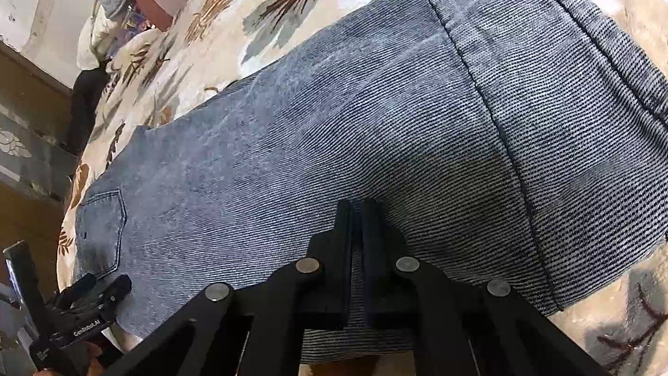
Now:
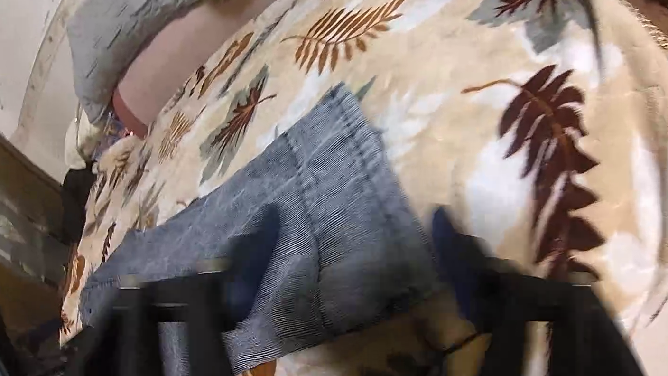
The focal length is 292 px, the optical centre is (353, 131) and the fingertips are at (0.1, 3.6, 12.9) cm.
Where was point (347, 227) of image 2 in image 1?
[567, 113]
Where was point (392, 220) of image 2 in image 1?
[648, 103]
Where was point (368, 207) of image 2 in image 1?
[604, 85]
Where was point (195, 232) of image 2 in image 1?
[236, 122]
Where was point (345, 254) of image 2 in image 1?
[568, 156]
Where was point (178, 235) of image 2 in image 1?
[206, 128]
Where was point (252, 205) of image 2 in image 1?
[352, 77]
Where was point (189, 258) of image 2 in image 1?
[223, 162]
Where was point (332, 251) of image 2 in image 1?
[540, 151]
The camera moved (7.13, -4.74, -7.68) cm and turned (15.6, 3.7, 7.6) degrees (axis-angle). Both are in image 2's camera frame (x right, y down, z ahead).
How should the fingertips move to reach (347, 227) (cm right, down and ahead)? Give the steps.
In image 1: (567, 113)
Lens distortion: too large to triangulate
Estimated depth ~ 16.2 cm
Right of the camera ~ -0.3 cm
Down from the camera ~ 5.6 cm
From the fingertips = (right, down, depth) - fingertips = (-0.3, 5.6, 16.2) - (0.1, 3.6, 12.9) = (-0.4, 2.0, 3.3) cm
Between the fingers? no
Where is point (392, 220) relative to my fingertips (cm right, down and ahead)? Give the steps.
In image 1: (648, 103)
Lens distortion: too large to triangulate
Estimated depth ~ 14.7 cm
Right of the camera ~ 2.0 cm
Down from the camera ~ 4.7 cm
From the fingertips = (right, down, depth) - fingertips = (2.0, 4.7, 14.7) - (0.1, 3.6, 12.9) = (1.9, 1.1, 1.8) cm
Between the fingers? maybe
